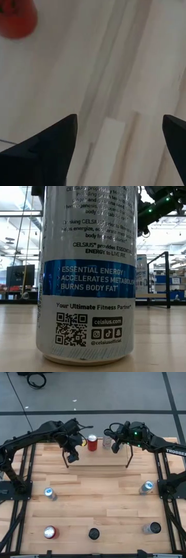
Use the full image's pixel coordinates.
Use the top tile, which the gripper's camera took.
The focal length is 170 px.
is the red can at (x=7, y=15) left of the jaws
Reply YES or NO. YES
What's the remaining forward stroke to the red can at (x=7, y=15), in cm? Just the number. 8.9
